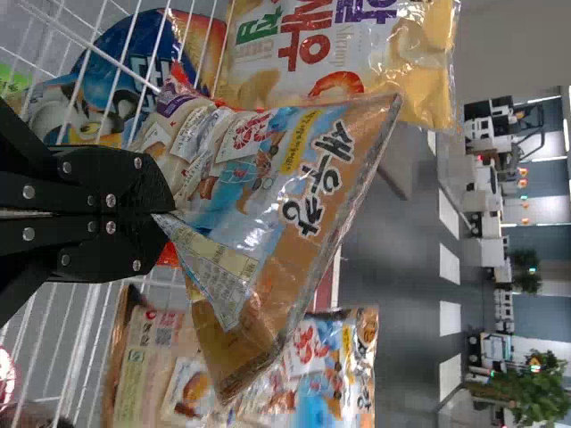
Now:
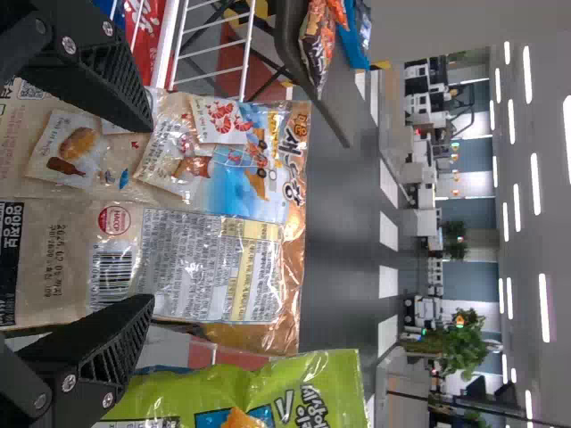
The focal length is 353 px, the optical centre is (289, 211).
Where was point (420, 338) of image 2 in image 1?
[488, 381]
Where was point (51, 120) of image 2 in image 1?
[176, 367]
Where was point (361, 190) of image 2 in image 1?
[419, 222]
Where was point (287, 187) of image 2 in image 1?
[359, 398]
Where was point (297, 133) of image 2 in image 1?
[367, 340]
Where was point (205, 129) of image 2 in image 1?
[292, 363]
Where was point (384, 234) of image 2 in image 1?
[444, 266]
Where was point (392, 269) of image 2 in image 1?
[453, 304]
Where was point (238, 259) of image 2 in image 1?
out of view
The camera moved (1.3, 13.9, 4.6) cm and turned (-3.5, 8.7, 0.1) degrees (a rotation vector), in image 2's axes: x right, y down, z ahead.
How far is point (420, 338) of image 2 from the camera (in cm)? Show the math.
In image 1: (488, 381)
Lens distortion: small
With the camera's turn undone = (488, 381) rotated by (3.5, -8.7, -0.1) degrees = (419, 344)
Parallax in y = 344 − 338 = 6 px, too small to triangulate
Depth by eye ≈ 644.3 cm
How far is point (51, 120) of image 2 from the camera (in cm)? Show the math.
In image 1: (176, 367)
Lens distortion: small
With the camera's turn undone = (176, 367) rotated by (3.5, -8.7, -0.1) degrees = (117, 351)
Parallax in y = 351 − 120 = 231 px
Pixels from centre = 351 − 211 = 140 px
Depth = (focal length × move down − pixels from centre × move ahead) / parallax = (353 × 13.9 − 140 × 4.6) / 231 = (4906.7 − 644) / 231 = 4262.7 / 231 = 18.5 cm
